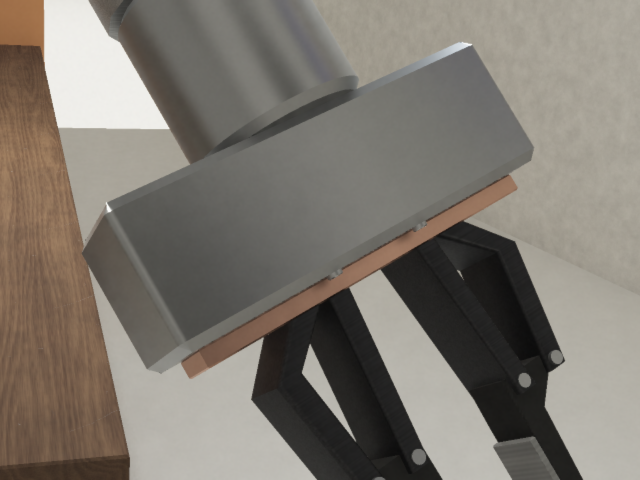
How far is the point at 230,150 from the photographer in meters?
0.272

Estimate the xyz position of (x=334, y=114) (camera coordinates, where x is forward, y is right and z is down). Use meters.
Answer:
(0.287, 0.004, -0.038)

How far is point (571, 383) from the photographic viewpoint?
2.978m

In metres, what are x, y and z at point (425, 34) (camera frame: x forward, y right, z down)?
(4.689, 0.520, -1.014)

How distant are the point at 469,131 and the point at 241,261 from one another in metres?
0.091

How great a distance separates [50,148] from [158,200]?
1.315 metres

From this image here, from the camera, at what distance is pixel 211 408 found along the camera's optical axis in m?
2.641

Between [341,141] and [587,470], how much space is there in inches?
95.08

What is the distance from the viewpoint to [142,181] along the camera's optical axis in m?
4.631

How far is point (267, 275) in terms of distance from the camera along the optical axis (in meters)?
0.263

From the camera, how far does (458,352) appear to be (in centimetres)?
30.7

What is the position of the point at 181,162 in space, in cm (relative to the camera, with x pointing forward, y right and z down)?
(501.8, -73.1, -40.9)

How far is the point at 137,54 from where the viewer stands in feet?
0.949

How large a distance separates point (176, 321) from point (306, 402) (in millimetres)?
44

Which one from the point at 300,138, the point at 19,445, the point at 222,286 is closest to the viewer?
the point at 222,286

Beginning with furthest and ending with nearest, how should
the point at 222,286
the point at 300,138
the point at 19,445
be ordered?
the point at 19,445
the point at 300,138
the point at 222,286

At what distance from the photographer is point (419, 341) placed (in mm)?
3173

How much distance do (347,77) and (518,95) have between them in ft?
13.280

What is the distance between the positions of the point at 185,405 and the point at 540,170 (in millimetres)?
2139

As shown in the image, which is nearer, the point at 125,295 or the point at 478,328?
the point at 125,295

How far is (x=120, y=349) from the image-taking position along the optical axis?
9.612 feet

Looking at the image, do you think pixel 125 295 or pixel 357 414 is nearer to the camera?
pixel 125 295

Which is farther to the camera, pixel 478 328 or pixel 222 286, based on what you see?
pixel 478 328
